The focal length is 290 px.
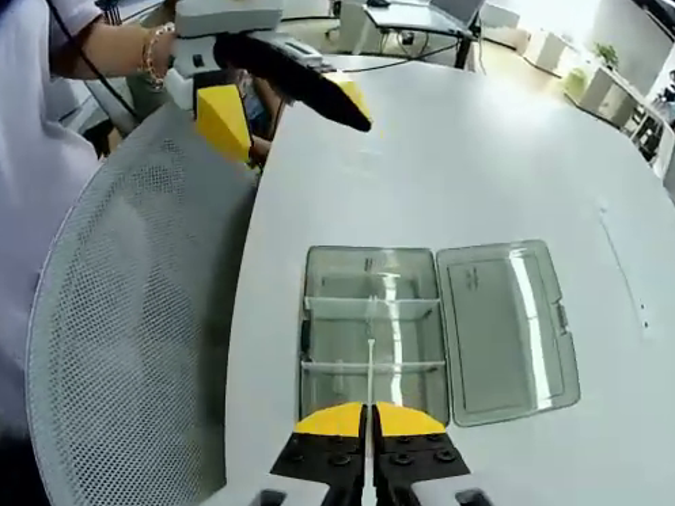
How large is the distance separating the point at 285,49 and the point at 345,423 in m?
0.218

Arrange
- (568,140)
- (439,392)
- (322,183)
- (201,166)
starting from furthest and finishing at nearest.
1. (568,140)
2. (322,183)
3. (201,166)
4. (439,392)

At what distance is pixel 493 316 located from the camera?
0.224m

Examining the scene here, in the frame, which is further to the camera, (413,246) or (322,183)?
(322,183)

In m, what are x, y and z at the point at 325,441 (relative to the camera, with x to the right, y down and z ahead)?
(-0.005, 0.059, 0.076)

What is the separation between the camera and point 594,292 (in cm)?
28.2

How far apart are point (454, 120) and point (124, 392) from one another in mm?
616

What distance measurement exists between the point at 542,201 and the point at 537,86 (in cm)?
362.6

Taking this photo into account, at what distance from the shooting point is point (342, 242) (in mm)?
319

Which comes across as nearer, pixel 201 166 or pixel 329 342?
pixel 329 342

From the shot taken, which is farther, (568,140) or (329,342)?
(568,140)

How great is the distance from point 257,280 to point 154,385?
154 mm

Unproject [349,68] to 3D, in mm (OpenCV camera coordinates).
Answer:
(20, -439, 577)

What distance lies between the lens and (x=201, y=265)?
0.286 m

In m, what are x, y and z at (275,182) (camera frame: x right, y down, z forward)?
(-0.084, -0.095, 0.370)

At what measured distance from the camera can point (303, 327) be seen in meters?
0.228

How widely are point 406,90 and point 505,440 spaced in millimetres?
619

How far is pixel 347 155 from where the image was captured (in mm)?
398

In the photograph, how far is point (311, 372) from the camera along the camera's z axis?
24.4 centimetres

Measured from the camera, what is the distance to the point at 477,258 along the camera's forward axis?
0.838ft

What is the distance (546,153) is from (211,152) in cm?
58.6

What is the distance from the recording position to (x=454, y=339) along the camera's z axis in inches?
8.76

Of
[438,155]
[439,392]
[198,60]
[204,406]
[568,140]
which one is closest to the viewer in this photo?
[198,60]
